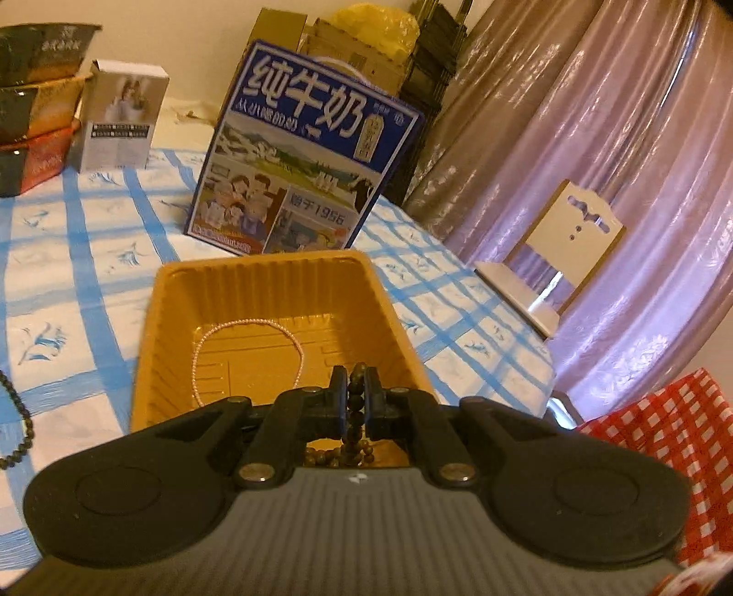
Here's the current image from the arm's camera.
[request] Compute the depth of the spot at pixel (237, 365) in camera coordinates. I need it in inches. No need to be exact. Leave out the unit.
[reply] 12
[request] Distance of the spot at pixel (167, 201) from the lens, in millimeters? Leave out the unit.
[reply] 469
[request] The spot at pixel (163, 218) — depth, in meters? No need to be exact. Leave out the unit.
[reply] 0.43
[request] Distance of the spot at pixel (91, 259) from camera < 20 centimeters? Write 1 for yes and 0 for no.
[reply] 0
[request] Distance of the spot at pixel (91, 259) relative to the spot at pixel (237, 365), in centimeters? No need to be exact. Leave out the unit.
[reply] 22
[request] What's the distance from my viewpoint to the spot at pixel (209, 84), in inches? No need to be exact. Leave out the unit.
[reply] 38
